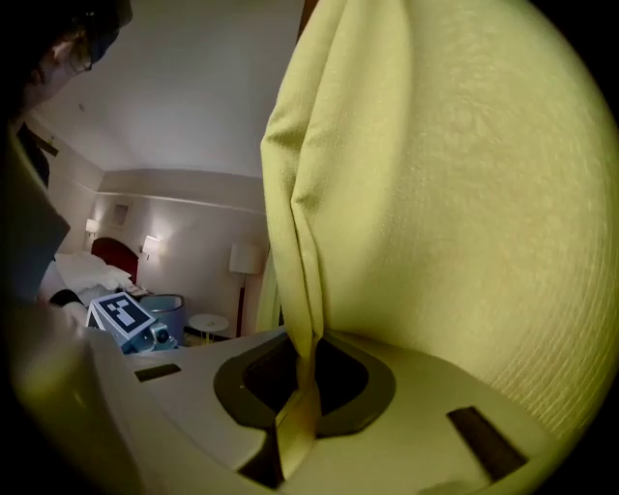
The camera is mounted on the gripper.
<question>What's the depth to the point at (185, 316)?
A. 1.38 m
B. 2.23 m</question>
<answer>A. 1.38 m</answer>
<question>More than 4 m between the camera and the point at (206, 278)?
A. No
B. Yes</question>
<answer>A. No</answer>
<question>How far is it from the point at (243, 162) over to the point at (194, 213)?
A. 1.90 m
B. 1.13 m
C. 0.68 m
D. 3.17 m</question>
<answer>B. 1.13 m</answer>
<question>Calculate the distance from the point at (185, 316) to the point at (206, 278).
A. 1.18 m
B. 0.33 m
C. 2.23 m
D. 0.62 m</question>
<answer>D. 0.62 m</answer>
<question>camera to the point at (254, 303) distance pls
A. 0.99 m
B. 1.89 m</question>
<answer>B. 1.89 m</answer>
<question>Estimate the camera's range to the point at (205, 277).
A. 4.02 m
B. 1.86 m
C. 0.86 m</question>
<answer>B. 1.86 m</answer>
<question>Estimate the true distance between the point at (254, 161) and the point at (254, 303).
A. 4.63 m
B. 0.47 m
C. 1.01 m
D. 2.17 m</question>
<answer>D. 2.17 m</answer>
